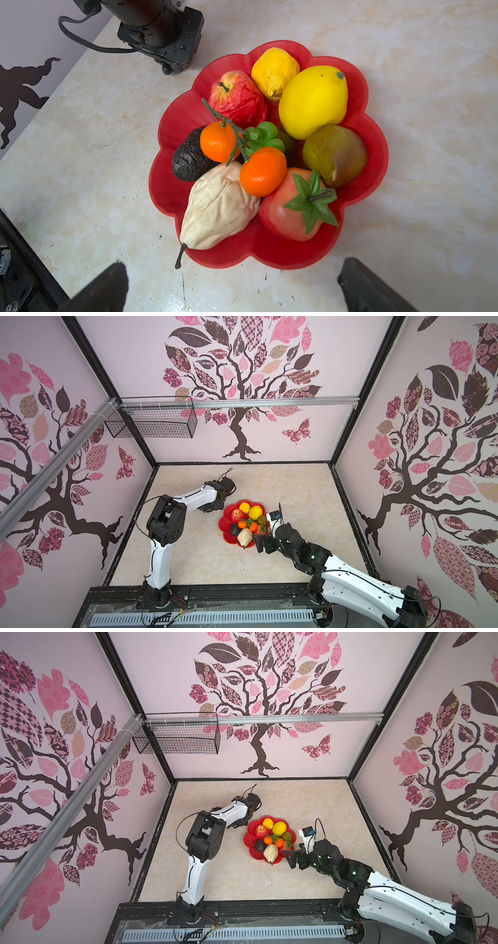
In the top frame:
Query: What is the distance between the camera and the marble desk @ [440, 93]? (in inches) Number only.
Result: 10.1
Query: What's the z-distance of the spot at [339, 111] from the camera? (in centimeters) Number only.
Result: 21.4
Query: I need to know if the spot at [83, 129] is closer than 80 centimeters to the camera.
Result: Yep.
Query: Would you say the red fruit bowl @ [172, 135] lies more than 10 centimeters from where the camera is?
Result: Yep.
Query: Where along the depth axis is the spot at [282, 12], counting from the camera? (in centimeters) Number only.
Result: 38.4
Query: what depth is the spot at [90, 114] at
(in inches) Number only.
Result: 17.1
